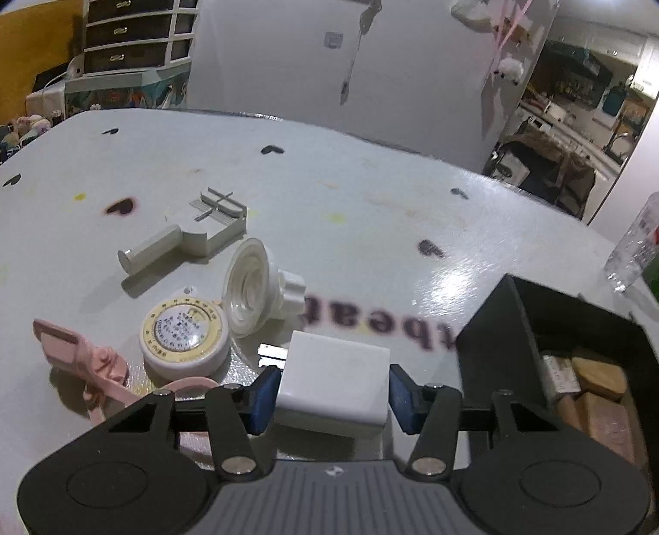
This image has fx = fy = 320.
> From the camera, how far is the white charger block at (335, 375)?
roughly 13.8 centimetres
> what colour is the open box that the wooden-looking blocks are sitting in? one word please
black
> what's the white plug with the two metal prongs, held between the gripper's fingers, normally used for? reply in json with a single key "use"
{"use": "plugging into a wall socket to power or charge a device"}
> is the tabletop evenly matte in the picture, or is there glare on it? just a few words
some glare on the right side
